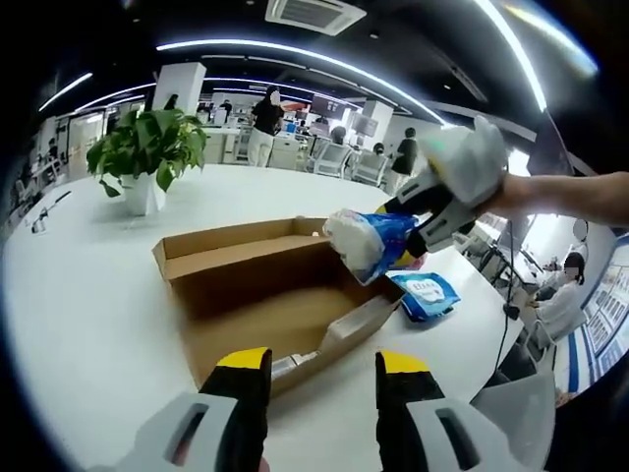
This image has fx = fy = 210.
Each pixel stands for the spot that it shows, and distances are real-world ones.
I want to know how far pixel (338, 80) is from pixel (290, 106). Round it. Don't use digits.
Seventy-one inches.

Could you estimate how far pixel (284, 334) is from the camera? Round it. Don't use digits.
Eleven inches.

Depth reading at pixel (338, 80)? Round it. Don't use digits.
One hundred forty-nine inches.

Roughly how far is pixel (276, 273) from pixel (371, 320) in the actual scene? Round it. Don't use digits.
Six inches.

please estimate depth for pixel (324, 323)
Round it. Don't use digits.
Thirteen inches.

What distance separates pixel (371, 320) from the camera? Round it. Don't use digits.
Ten inches.

